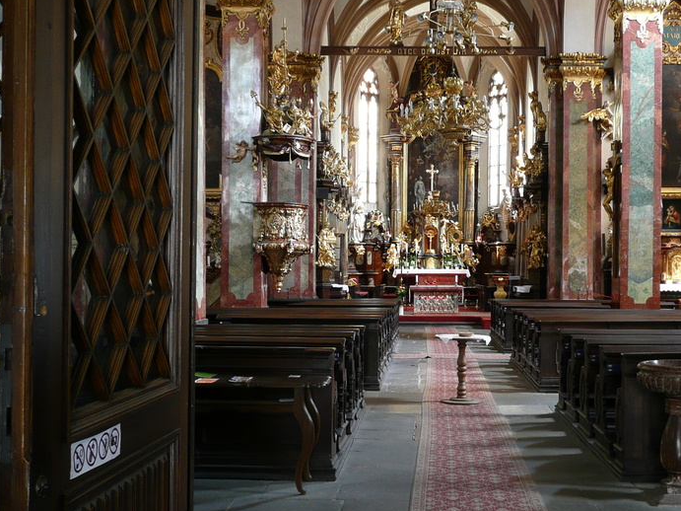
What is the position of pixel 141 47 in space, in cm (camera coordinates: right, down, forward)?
(-65, -68, 277)

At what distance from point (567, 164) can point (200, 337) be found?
10.2 metres

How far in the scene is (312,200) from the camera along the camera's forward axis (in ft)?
53.0

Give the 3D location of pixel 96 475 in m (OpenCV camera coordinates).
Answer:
(-0.68, 0.62, 2.39)

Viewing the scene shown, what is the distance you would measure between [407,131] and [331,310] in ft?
24.2

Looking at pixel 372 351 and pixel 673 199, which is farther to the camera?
pixel 673 199

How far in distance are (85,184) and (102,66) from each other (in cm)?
35

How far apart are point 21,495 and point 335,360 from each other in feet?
14.3

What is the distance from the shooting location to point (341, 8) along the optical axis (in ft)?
73.0

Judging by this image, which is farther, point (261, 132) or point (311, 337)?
point (261, 132)

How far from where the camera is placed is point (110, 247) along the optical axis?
2.70m

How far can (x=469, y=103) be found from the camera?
55.0ft

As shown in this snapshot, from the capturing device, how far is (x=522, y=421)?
25.1ft

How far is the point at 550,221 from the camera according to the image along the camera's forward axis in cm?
1634

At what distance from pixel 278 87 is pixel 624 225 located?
537 cm

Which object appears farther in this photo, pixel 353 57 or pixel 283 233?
pixel 353 57

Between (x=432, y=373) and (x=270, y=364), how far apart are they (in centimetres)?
528

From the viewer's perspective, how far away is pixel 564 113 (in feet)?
51.6

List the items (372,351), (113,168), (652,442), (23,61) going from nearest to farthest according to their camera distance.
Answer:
(23,61), (113,168), (652,442), (372,351)

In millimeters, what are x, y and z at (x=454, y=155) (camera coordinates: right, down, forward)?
(4511, -3945, 32055)

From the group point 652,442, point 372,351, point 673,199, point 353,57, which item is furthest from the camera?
point 353,57

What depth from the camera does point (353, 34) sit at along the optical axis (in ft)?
82.7

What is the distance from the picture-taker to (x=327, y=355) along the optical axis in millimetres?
6059
